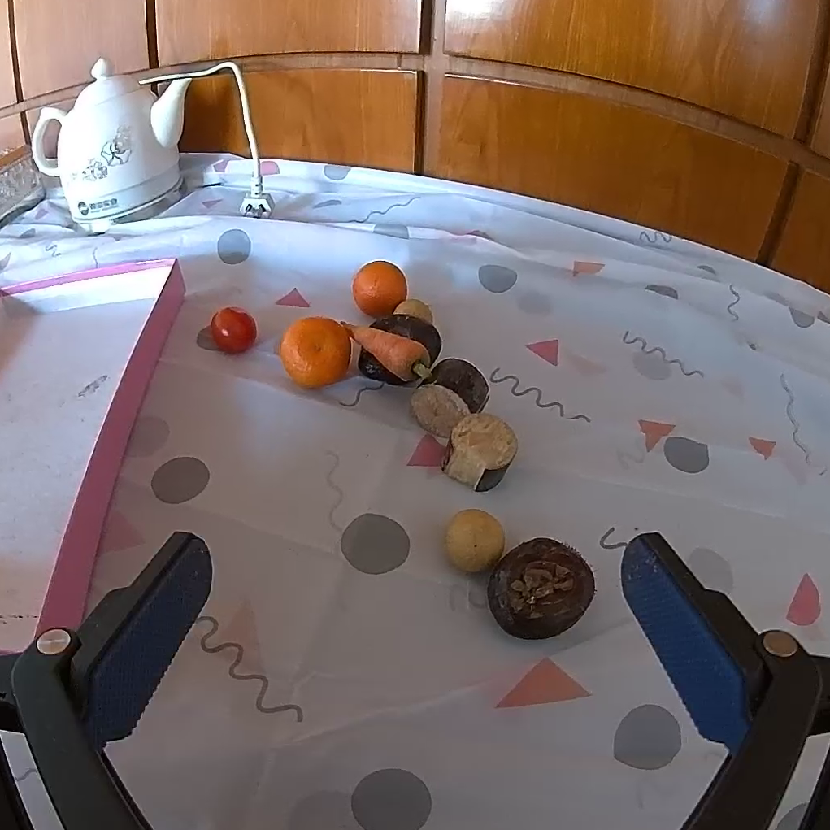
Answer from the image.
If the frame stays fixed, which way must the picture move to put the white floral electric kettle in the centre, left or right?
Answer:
right
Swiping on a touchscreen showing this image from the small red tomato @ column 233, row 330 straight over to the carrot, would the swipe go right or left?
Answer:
right
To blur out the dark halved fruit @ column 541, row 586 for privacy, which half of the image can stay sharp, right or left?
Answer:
left
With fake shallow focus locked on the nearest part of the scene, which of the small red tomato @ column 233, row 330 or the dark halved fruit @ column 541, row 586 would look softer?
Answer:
the small red tomato
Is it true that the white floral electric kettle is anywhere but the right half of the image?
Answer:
yes
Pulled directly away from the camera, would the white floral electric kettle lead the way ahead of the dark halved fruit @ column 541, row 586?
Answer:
yes
